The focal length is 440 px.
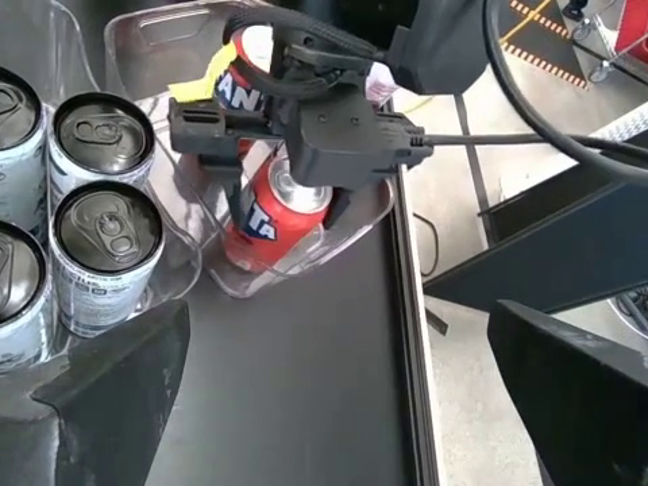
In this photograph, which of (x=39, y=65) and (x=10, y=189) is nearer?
(x=10, y=189)

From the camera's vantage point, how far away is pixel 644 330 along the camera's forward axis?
93.70 inches

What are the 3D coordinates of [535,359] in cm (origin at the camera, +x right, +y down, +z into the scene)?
(4.4, 2.5, 9.4)

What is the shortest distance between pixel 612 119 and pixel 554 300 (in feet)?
7.595

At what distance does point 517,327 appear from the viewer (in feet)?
0.328

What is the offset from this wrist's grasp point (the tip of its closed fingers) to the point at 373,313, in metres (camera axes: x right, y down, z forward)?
(0.050, 0.061, 0.385)

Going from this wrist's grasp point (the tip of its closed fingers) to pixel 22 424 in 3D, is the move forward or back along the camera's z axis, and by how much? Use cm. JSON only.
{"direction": "back", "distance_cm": 5.7}

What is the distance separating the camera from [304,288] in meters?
0.462

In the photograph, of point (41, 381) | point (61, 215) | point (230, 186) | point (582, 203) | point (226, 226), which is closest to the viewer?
point (41, 381)

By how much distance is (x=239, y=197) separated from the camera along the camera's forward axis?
330mm

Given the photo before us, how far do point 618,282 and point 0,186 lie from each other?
1660 mm

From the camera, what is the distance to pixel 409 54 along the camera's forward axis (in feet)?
0.712

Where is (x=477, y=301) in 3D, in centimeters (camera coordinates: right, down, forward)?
(57.1, 22.1, 166.9)

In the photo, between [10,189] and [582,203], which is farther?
[582,203]

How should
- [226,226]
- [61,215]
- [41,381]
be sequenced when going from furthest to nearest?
1. [226,226]
2. [61,215]
3. [41,381]

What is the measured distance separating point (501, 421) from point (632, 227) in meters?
0.831

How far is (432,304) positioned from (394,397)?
125.9 cm

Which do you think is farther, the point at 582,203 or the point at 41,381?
the point at 582,203

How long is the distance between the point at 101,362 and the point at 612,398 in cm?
8.5

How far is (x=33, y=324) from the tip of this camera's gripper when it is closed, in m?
0.165

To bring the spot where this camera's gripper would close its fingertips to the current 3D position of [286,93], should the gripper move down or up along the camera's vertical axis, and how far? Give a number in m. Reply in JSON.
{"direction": "up", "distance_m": 0.108}

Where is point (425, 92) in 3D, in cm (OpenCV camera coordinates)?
(5.3, -7.8, 23.0)

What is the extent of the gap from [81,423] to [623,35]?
4185 millimetres

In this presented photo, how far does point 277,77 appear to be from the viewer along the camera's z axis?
0.271 meters

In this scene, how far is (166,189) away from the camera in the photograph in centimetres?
42.2

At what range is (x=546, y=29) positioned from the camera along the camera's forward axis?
10.667 ft

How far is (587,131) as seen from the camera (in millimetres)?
2938
